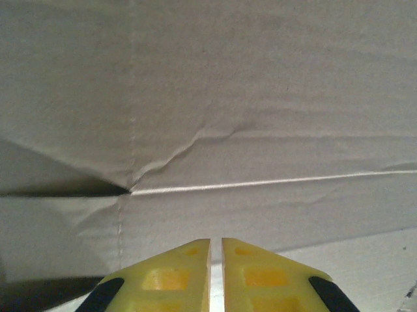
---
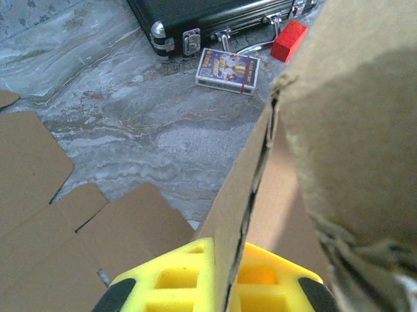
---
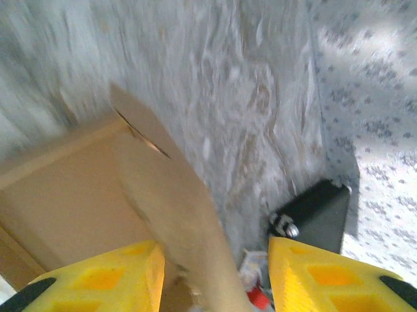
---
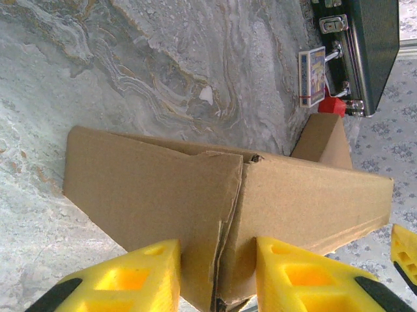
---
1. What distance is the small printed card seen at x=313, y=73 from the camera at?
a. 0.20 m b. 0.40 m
b. 0.40 m
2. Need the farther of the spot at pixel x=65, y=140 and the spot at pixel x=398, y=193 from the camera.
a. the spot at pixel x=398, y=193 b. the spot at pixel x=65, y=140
a. the spot at pixel x=398, y=193
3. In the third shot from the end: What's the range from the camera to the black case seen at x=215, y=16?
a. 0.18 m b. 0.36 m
b. 0.36 m
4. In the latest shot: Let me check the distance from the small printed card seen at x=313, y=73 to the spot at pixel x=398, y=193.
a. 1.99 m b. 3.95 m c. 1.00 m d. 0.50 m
d. 0.50 m
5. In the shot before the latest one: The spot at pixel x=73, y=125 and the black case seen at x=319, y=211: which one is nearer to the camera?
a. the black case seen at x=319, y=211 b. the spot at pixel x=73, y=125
b. the spot at pixel x=73, y=125
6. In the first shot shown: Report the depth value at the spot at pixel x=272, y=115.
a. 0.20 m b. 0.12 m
b. 0.12 m
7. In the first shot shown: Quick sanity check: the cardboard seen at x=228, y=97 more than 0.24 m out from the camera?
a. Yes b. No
b. No
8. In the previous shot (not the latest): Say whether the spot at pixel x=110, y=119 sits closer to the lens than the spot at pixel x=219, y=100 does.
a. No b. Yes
b. Yes
